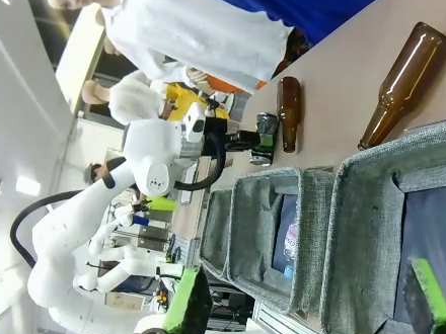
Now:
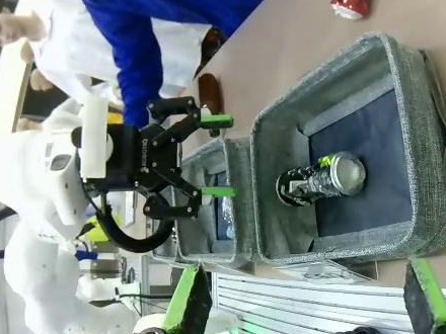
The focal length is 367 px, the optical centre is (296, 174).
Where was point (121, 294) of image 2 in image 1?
[162, 273]
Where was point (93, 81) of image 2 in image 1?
[166, 59]
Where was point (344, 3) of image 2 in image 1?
out of view
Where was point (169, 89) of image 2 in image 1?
[247, 80]
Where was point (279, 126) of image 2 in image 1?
[371, 172]
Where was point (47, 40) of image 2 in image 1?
[119, 9]
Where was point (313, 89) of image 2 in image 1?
[429, 146]
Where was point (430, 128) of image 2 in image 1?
out of view
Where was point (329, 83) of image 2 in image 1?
out of view
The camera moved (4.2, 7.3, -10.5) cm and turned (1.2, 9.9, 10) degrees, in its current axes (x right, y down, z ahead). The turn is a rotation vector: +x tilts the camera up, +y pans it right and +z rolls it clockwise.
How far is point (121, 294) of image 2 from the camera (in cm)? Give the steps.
Same point in image 1: (162, 273)
Lens distortion: too large to triangulate
Estimated depth ≈ 222.5 cm
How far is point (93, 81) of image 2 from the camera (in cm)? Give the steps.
Same point in image 1: (166, 59)
Lens distortion: too large to triangulate
Estimated depth ≈ 133.4 cm
